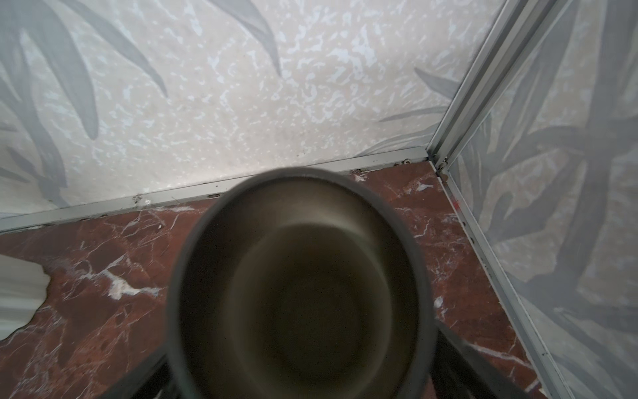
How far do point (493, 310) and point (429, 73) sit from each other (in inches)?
10.30

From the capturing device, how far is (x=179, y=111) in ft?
0.86

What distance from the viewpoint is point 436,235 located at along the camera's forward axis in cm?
28.2

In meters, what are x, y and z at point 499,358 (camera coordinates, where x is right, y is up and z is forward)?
(0.185, -0.145, 0.219)

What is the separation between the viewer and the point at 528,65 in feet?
0.76

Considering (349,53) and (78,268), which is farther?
(78,268)

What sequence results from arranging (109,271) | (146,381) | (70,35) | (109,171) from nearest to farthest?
(146,381)
(70,35)
(109,271)
(109,171)

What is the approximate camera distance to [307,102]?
280 mm

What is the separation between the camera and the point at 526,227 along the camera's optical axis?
0.861ft

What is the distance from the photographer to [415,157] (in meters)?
0.35

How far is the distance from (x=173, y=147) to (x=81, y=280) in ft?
0.63

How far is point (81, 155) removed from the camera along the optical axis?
0.29 metres

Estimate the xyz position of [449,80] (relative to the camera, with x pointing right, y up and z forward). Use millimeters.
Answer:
(175, 143, 283)

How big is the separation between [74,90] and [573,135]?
0.48 m

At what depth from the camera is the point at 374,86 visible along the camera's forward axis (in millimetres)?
276

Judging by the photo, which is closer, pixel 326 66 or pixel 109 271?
pixel 326 66

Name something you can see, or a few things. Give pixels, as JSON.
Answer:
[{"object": "dark upright cup", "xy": [296, 293]}]

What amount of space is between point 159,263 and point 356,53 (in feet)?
1.09
